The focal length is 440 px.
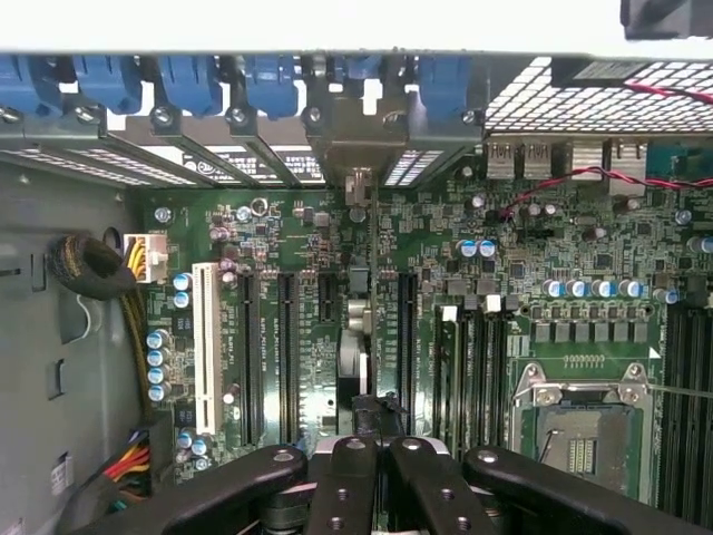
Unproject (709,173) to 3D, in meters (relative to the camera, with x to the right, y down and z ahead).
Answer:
(0.184, -0.052, 0.225)

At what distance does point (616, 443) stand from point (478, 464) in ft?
0.604

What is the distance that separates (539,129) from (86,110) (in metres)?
0.167

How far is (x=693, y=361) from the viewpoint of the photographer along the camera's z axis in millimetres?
230

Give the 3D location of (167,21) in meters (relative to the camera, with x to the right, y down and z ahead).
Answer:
(-0.032, -0.043, 0.074)

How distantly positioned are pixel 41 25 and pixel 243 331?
17.0 cm

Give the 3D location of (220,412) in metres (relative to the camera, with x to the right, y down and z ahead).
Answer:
(-0.070, 0.072, 0.225)

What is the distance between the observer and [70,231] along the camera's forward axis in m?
0.179

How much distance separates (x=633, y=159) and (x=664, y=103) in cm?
5.3

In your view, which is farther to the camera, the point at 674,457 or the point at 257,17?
the point at 674,457

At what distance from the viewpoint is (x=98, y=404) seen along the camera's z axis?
7.78 inches

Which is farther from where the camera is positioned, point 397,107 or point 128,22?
point 397,107

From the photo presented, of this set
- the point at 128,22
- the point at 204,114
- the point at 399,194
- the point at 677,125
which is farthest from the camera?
the point at 399,194

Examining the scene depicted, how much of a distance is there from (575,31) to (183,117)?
0.094 m

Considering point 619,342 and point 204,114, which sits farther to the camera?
point 619,342

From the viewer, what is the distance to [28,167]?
0.504 ft

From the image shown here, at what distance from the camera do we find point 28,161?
144 mm

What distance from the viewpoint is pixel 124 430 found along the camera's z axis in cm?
21.7

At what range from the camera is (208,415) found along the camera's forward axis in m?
0.219

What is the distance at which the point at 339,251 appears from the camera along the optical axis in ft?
0.747

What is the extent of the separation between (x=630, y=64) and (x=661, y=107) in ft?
0.301

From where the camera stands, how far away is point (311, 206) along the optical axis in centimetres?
22.6

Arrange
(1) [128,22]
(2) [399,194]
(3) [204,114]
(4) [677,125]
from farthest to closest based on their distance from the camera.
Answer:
1. (2) [399,194]
2. (4) [677,125]
3. (3) [204,114]
4. (1) [128,22]
